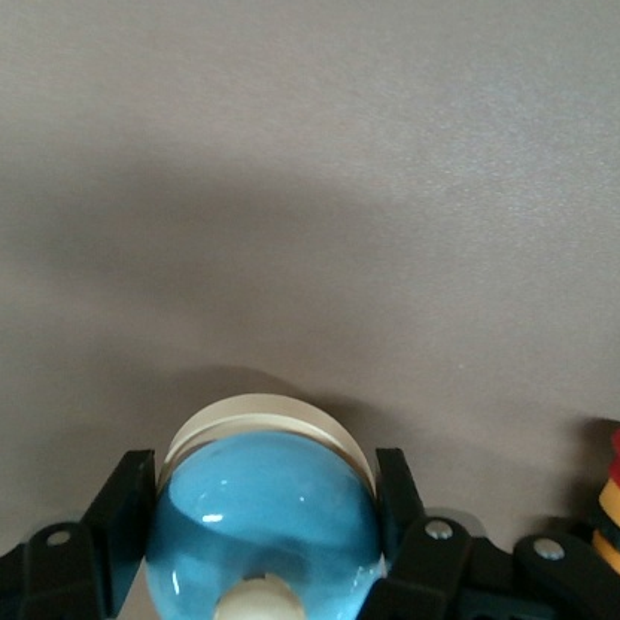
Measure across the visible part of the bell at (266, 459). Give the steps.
True size ≈ 4.4 cm
Edges: (266, 394), (266, 576)
Size in the image = 576 − 394 = 182 px
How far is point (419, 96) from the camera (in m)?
0.167
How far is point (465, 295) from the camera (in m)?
0.176
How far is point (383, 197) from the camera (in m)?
0.172
